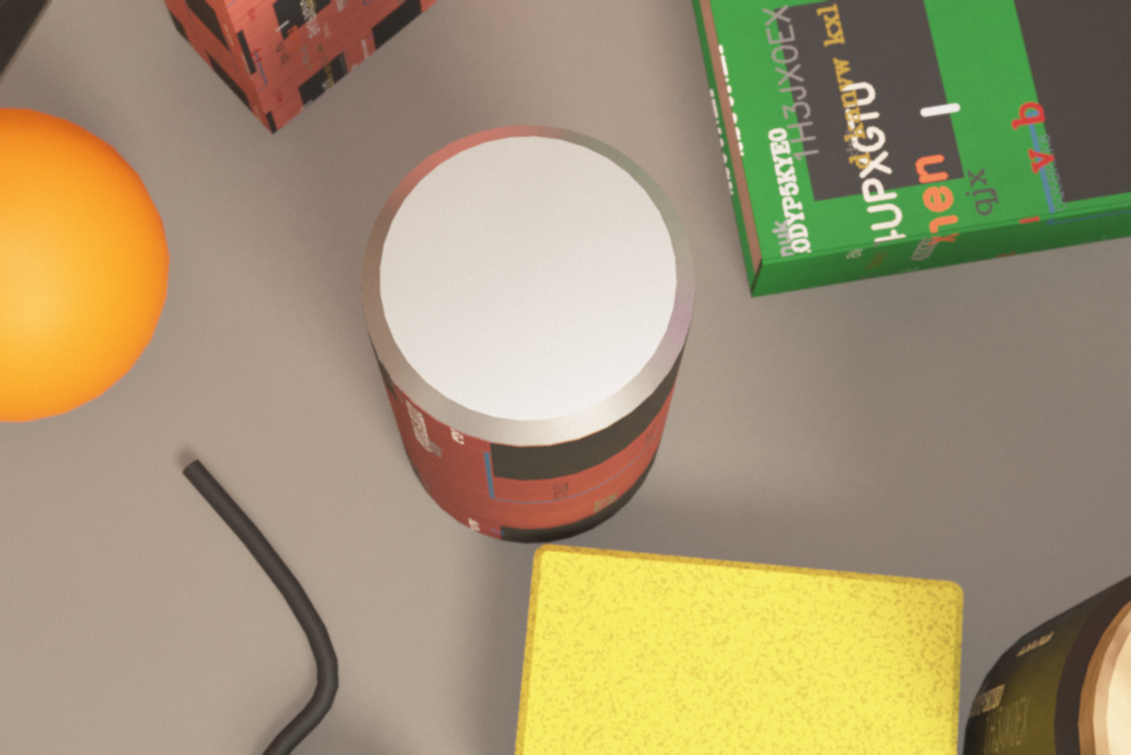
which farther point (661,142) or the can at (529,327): point (661,142)
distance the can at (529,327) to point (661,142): 15 cm
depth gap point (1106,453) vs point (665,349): 12 cm
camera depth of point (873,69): 51 cm
